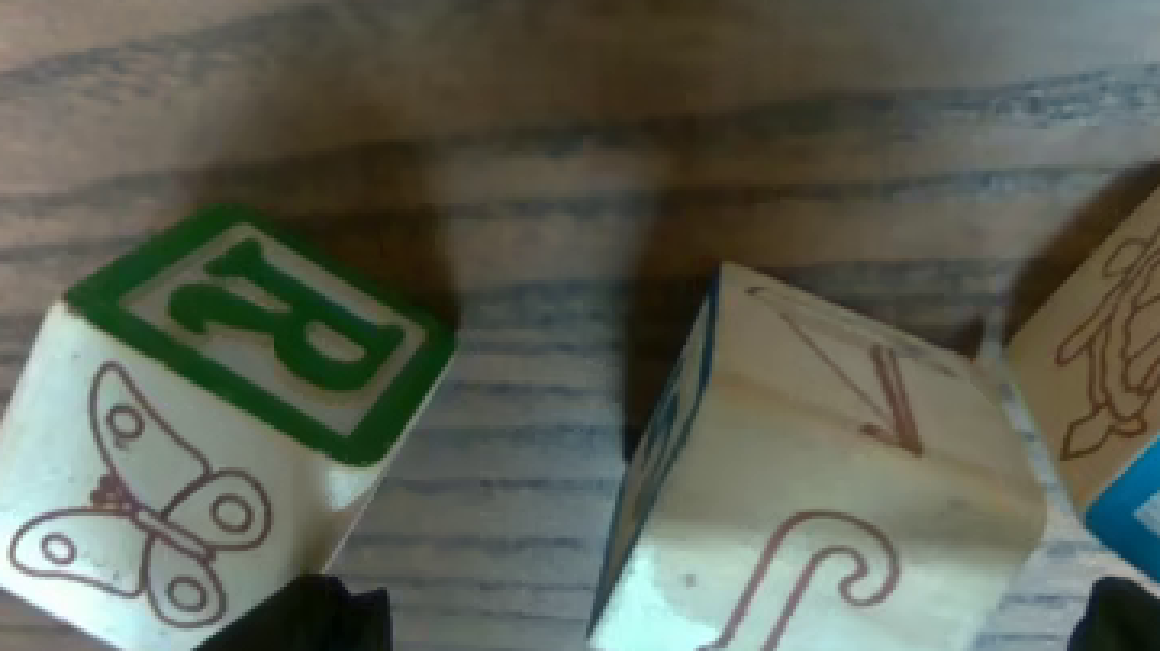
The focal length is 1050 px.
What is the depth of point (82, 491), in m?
0.089
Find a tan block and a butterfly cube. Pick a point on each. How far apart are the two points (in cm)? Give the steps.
Tan block: at (832, 504), depth ≈ 8.4 cm
Butterfly cube: at (230, 375), depth ≈ 9.0 cm
Difference across the image ≈ 5.2 cm
Depth difference = 9.0 - 8.4 = 0.6 cm
Total distance = sqrt(difference across the image^2 + depth difference^2) = sqrt(5.2^2 + 0.6^2) = 5.2 cm
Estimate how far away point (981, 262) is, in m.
0.109
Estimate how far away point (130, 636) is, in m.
0.093
